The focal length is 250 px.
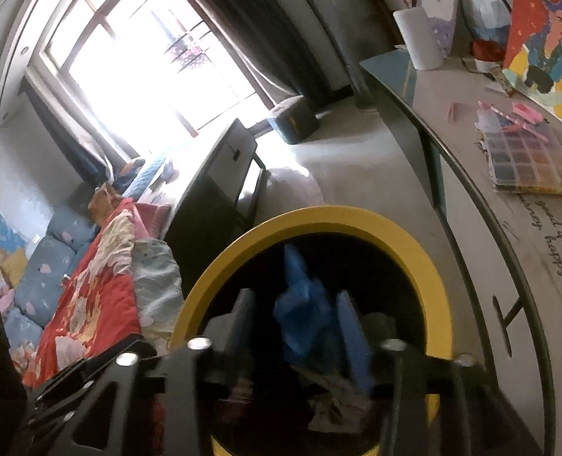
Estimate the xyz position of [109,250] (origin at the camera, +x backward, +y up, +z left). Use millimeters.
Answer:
(-387, -40, 326)

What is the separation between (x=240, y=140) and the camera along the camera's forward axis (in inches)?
52.81

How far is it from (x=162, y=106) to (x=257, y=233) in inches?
97.13

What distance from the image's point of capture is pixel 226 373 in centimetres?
6.5

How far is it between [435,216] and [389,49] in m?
1.15

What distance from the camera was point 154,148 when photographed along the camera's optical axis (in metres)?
2.44

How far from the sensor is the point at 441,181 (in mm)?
443

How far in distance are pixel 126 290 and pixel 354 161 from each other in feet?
3.68

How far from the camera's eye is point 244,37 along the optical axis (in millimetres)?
1291

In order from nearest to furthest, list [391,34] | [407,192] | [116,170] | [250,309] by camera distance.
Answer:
[250,309] → [407,192] → [391,34] → [116,170]

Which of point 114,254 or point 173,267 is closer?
point 114,254

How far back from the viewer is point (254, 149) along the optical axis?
1.49m

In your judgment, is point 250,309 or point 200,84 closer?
point 250,309

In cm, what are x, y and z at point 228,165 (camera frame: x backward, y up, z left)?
(-118.0, 30.9, 26.0)

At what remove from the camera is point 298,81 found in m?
1.55

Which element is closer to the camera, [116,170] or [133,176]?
[133,176]

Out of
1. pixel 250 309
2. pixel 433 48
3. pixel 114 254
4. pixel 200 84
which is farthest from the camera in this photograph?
pixel 200 84

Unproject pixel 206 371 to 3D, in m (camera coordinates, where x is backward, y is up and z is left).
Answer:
(-0.065, -0.044, 0.024)

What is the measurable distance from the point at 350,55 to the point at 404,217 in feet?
3.63

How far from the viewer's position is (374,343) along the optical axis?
2.93 inches

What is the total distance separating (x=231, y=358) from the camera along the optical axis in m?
0.07

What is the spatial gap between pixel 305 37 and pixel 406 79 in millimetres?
1289

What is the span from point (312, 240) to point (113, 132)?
2926 millimetres
